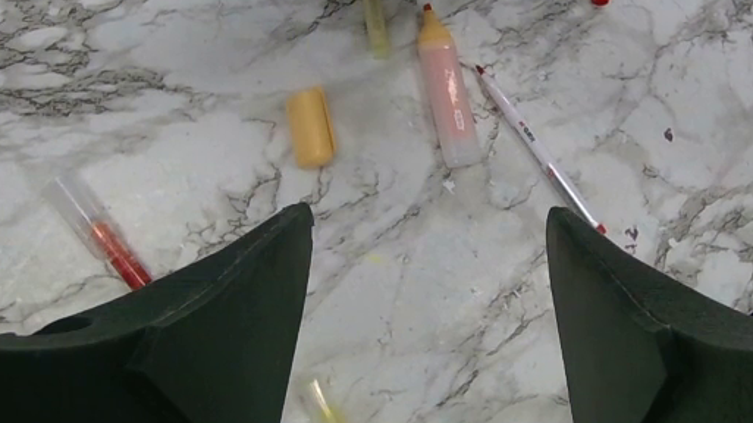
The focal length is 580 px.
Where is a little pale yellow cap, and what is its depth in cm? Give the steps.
Location: (308, 113)
Opposite edges: (304, 91), (319, 167)
Span in pixels = √((319 − 304)² + (167 − 91)²) = 77 px
Actual span ≈ 4.2 cm
Distance = focal length × actual span ÷ span in pixels = 580 × 4.2 ÷ 77 = 31.6 cm
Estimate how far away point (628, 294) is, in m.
0.087
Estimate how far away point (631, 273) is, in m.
0.097
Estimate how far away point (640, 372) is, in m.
0.073
